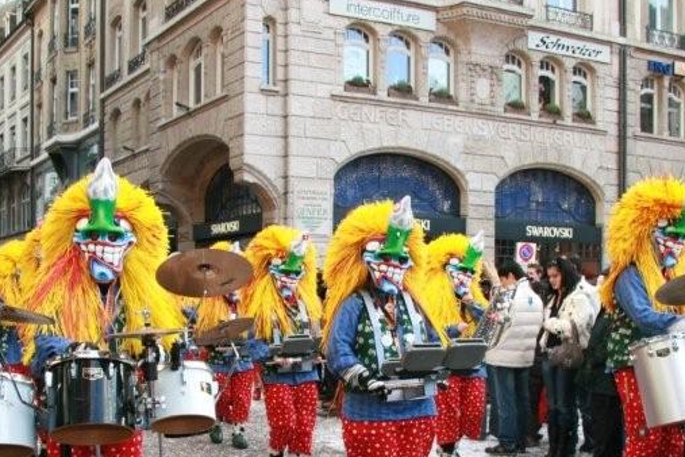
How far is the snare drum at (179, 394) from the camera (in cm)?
344.9
